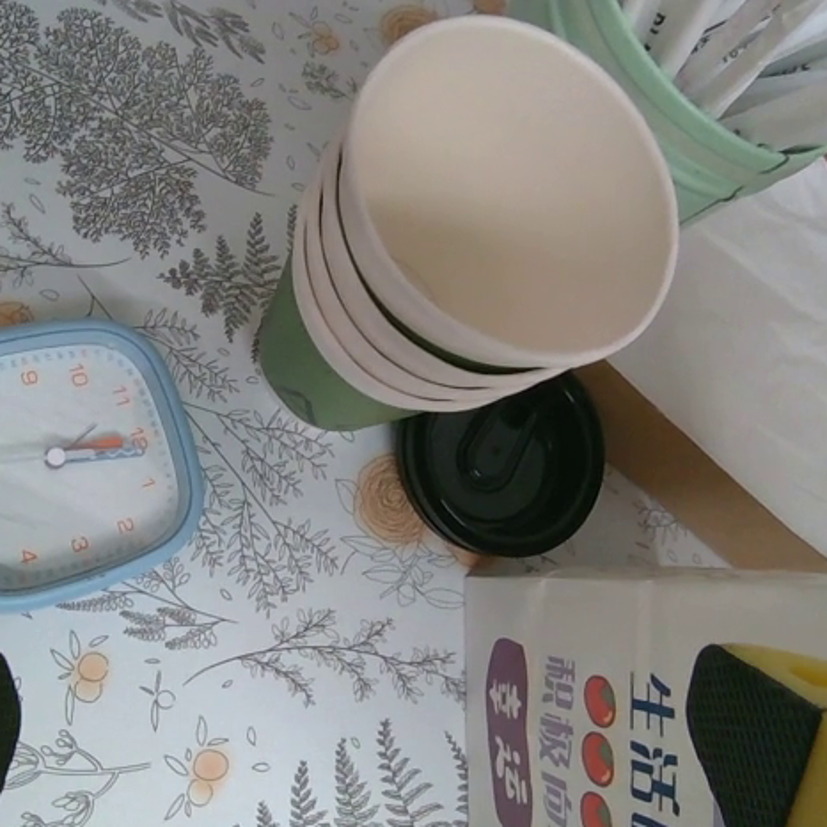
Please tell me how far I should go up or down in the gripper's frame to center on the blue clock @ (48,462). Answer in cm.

3.8cm down.

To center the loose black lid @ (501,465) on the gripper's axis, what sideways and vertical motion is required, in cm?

6.9cm right, then 7.5cm down.

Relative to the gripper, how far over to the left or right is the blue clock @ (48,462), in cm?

9.8cm left.

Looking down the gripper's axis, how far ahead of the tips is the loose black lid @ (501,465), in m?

Approx. 0.195m.

